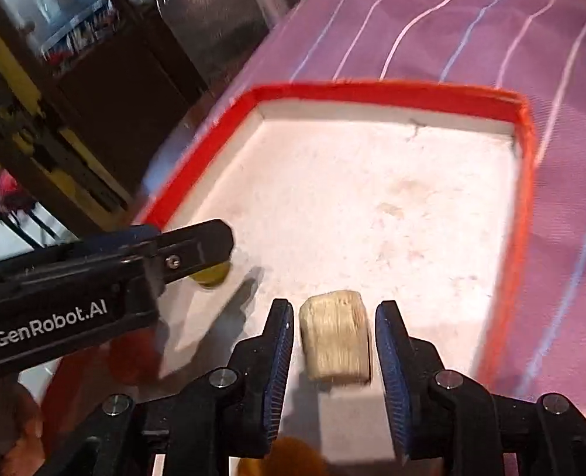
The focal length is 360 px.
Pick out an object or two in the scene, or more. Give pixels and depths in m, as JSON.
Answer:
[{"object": "upright pale chunk", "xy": [337, 344], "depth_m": 0.126}]

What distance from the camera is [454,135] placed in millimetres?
187

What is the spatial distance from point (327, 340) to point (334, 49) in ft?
0.794

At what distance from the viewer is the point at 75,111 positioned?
889mm

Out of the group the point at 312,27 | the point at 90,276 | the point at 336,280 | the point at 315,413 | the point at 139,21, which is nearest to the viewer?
the point at 90,276

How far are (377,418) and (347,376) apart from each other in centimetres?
2.5

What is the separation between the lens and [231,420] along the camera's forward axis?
72 millimetres

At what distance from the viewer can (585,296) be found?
0.366ft

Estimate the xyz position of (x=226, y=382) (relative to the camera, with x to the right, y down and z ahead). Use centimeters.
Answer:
(-1.6, 3.4, 7.9)

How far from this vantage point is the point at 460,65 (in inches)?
8.04

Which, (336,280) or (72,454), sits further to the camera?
(336,280)

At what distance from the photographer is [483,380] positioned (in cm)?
9.5

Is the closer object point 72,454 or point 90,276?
point 72,454

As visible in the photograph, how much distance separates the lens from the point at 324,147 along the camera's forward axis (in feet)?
0.745

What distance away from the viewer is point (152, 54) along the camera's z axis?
1.765 ft

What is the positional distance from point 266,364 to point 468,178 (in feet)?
0.463

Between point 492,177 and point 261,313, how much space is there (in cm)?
13.7

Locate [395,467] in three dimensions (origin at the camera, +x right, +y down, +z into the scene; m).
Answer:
(0.036, 0.088, 0.112)
